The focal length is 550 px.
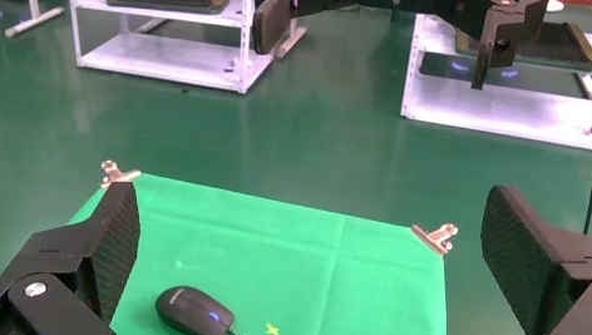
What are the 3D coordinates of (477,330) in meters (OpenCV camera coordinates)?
(0.531, 0.480, 1.614)

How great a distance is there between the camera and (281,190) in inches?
84.10

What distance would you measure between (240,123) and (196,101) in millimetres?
312

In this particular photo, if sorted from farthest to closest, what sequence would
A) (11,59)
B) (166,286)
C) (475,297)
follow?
(11,59), (475,297), (166,286)

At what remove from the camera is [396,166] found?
2313 mm

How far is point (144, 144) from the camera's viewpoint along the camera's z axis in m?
2.343

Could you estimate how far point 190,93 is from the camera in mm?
2763

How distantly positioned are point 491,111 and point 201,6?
1497 mm

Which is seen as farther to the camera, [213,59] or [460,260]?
[213,59]

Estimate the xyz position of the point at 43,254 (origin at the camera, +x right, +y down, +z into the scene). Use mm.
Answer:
(-56, 19, 118)

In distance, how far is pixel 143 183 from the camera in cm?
95.2

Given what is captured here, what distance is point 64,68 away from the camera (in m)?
2.914

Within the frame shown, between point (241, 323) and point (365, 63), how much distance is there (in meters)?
2.657

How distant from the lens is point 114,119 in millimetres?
2501

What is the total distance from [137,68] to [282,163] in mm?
1136

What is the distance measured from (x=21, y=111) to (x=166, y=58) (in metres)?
0.832

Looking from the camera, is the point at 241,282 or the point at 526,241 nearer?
the point at 526,241

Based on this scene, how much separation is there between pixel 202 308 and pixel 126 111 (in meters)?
2.065

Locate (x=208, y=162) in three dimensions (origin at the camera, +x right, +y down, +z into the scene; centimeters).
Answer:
(-36.3, -2.1, 226.3)

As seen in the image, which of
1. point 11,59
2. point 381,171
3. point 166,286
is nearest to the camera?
point 166,286

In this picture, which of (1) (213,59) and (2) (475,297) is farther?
(1) (213,59)

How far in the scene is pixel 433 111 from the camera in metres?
2.657

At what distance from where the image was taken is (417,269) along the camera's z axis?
2.710ft
